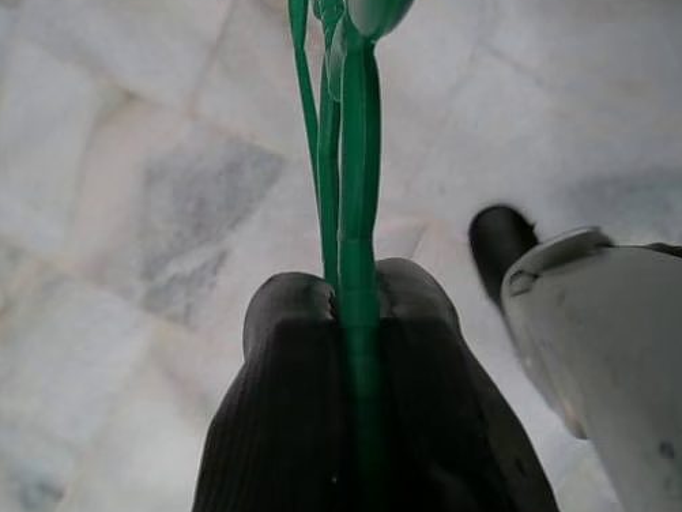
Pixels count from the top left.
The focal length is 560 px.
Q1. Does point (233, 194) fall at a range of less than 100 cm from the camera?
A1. yes

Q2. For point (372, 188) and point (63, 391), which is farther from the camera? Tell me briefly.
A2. point (63, 391)

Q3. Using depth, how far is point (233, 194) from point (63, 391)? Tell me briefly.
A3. 38.5 cm or so.

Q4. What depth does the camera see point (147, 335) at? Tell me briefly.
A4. Looks like 71.8 cm.

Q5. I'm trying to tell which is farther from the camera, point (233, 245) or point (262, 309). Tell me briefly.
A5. The farther one is point (233, 245).

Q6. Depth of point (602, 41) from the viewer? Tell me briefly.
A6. 59.5 cm from the camera.

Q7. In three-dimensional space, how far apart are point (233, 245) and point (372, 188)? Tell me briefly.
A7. Estimated: 63.3 cm.

